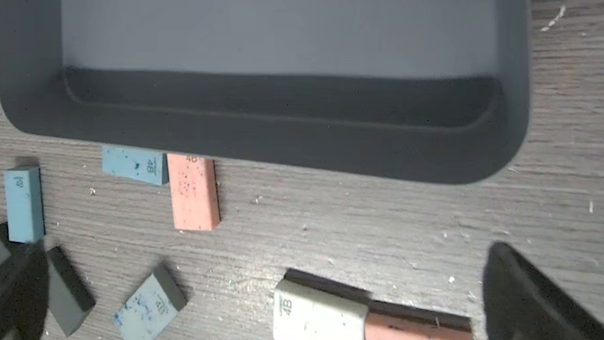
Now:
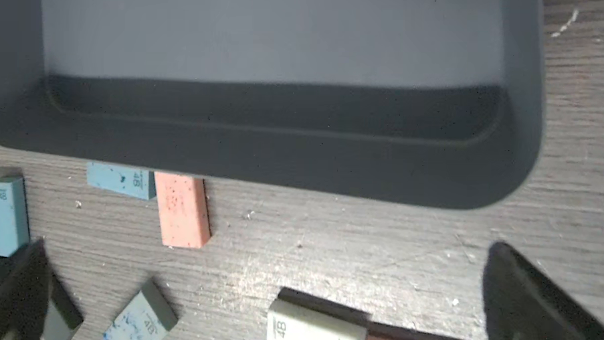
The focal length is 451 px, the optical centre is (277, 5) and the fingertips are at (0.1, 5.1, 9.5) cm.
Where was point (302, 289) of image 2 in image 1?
[307, 270]
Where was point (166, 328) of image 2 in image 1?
[176, 308]
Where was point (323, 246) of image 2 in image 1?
[327, 229]
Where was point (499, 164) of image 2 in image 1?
[491, 148]
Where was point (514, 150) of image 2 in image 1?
[504, 134]
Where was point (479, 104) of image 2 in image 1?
[474, 93]
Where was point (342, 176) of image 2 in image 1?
[347, 158]
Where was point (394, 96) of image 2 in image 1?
[395, 86]
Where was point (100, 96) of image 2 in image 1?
[116, 87]
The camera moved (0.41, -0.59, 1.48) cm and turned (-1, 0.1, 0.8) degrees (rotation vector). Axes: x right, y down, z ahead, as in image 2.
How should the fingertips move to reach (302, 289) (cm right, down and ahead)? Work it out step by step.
Match in image 1: (307, 270)
Lens distortion: small
Without the rotation = (307, 270) rotated by (1, -0.1, -0.8) degrees = (310, 259)
Shift in y = 259 − 289 = -30 px
Pixels from centre = 259 − 5 = 254 px
Depth = (focal length × move down − pixels from centre × move ahead) / shift = (451 × (-0.59) − 254 × 1.48) / (-30) = (-266.09 − 375.92) / (-30) = -642.01 / (-30) = 21.4 cm
Right of the camera ≈ 1.2 cm
Down from the camera ≈ 12.6 cm
Offset = (right, down, depth) − fingertips = (1.2, 12.6, 21.4) − (0.1, 5.1, 9.5) = (1.1, 7.5, 11.9) cm
Between the fingers? no
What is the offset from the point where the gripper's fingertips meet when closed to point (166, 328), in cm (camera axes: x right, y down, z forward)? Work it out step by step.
Match in image 1: (176, 308)
Lens distortion: small
Without the rotation = (176, 308) rotated by (1, -0.1, -0.8) degrees = (180, 298)
Shift in y = 298 − 328 = -30 px
Pixels from centre = 298 − 5 = 293 px
Depth = (focal length × move down − pixels from centre × move ahead) / shift = (451 × (-0.59) − 293 × 1.48) / (-30) = (-266.09 − 433.64) / (-30) = -699.73 / (-30) = 23.3 cm
Right of the camera ≈ -5.7 cm
Down from the camera ≈ 15.6 cm
Offset = (right, down, depth) − fingertips = (-5.7, 15.6, 23.3) − (0.1, 5.1, 9.5) = (-5.8, 10.5, 13.8) cm
Between the fingers? no
